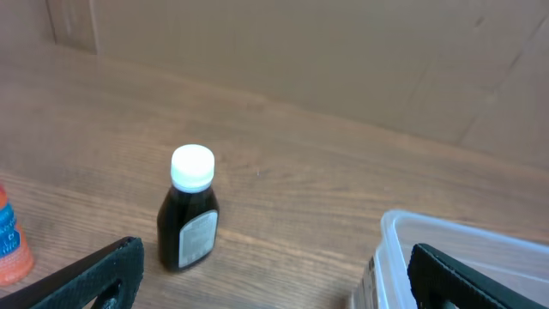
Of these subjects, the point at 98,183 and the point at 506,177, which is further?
the point at 506,177

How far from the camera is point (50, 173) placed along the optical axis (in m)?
0.297

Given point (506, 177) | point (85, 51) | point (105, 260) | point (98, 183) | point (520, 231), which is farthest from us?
point (85, 51)

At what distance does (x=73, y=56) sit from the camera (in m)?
0.554

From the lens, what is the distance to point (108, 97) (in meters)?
0.453

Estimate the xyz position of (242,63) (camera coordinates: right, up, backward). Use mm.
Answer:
(-69, 187, -564)

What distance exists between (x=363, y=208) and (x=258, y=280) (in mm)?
180

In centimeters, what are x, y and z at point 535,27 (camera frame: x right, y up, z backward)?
(45.0, 22.1, -48.0)

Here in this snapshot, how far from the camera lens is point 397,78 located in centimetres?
55.0

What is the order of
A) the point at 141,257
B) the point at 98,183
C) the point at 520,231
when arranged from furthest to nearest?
the point at 520,231
the point at 98,183
the point at 141,257

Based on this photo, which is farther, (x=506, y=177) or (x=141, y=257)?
(x=506, y=177)

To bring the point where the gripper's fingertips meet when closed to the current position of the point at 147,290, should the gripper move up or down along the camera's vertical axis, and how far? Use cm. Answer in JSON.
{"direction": "down", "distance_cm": 7.5}

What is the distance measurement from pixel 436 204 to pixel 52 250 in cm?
46.0

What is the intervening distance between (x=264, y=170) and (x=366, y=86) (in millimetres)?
312

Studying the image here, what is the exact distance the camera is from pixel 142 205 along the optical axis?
0.290 m

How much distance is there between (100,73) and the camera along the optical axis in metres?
0.520

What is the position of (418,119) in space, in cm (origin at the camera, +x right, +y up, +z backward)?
(30.2, 7.6, -59.0)

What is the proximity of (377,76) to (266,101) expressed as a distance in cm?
22.7

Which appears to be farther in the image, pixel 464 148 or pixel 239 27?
pixel 464 148

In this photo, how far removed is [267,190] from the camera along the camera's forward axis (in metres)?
0.354

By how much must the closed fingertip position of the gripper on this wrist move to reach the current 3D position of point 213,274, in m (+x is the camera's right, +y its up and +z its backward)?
(-0.055, -0.071, -0.151)

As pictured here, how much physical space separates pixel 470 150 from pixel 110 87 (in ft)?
2.414

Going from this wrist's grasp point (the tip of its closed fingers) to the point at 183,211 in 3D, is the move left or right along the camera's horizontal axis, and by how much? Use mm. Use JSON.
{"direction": "left", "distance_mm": 66}

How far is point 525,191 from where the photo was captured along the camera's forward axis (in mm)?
505

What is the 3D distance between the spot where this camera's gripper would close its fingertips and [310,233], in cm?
22.4

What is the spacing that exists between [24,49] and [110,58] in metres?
0.143

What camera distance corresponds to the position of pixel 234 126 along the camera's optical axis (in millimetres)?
467
